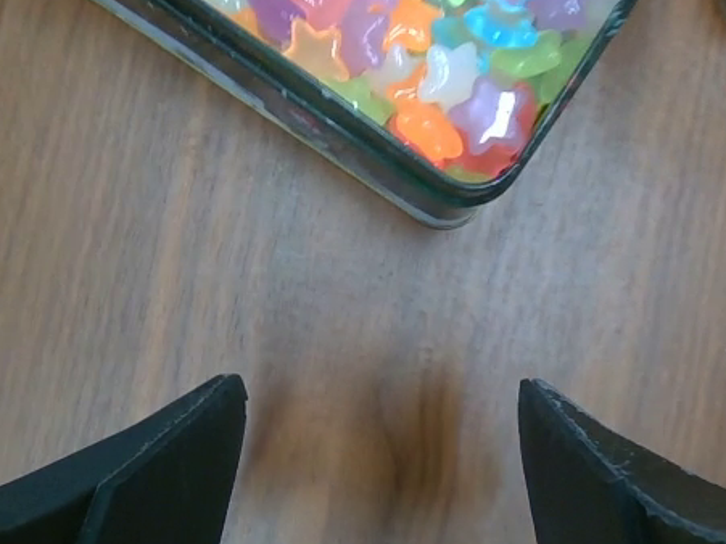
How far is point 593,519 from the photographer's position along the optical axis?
89 millimetres

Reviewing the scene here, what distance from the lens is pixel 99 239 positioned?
19.7cm

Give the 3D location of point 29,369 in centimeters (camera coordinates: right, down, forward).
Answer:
(-9.9, 2.9, 19.4)

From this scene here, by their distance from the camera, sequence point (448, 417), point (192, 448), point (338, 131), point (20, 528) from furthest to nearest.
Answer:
point (448, 417) > point (338, 131) > point (192, 448) > point (20, 528)

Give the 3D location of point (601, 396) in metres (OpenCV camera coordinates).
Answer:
(0.076, 0.040, 0.193)

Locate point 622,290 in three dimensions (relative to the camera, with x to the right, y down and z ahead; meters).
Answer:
(0.084, 0.006, 0.196)

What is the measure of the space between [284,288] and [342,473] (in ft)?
0.195

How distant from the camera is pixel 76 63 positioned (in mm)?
202

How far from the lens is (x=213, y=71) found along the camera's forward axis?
0.190 metres

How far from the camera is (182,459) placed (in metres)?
0.110

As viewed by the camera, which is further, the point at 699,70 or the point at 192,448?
the point at 699,70

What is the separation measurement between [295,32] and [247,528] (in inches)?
5.75

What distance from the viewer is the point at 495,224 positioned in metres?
0.198

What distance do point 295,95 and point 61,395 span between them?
0.115 metres

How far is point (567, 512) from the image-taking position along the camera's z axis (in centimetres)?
10.2

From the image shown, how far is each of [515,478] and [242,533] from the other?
85mm

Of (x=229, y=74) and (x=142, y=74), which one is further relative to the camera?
(x=142, y=74)

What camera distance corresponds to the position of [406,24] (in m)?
0.179

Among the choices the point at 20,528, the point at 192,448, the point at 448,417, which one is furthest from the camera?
the point at 448,417

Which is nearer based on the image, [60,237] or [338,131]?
[338,131]

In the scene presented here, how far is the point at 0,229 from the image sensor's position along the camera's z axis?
19.8cm

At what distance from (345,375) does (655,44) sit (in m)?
0.149

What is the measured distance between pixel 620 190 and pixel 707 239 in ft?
0.109
